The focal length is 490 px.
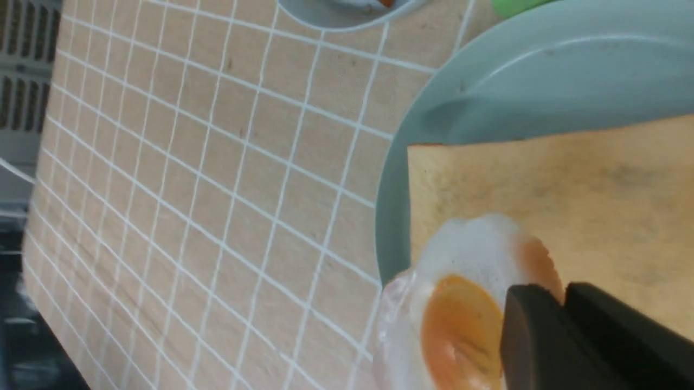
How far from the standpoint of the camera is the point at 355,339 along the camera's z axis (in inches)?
11.19

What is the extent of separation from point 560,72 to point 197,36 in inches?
11.42

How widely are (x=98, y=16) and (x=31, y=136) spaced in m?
0.313

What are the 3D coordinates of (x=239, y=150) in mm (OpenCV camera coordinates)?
(-85, -39, 356)

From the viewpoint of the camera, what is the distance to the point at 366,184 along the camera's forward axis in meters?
0.280

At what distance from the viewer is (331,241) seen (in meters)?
0.297

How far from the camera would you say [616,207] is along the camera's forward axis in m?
0.175

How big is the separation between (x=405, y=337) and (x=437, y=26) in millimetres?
173

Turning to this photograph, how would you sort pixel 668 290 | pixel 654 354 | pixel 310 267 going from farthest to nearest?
pixel 310 267 → pixel 668 290 → pixel 654 354

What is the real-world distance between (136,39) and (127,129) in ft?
0.271

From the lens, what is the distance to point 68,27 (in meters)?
0.561

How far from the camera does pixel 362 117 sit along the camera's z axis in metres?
0.283

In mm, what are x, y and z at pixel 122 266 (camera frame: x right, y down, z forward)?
(-225, 60, 474)

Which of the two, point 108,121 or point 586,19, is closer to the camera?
point 586,19

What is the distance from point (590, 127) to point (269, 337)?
238mm

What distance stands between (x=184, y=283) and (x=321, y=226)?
0.163 meters

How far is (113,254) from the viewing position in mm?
486

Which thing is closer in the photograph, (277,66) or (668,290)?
(668,290)

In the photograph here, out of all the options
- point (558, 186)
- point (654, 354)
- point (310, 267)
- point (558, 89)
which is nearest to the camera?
point (654, 354)

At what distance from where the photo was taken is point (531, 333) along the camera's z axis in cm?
9.2

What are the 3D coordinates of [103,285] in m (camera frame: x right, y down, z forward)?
(-0.257, 0.083, 0.501)

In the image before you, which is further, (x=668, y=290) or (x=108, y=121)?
(x=108, y=121)

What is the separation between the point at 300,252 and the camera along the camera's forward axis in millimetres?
315
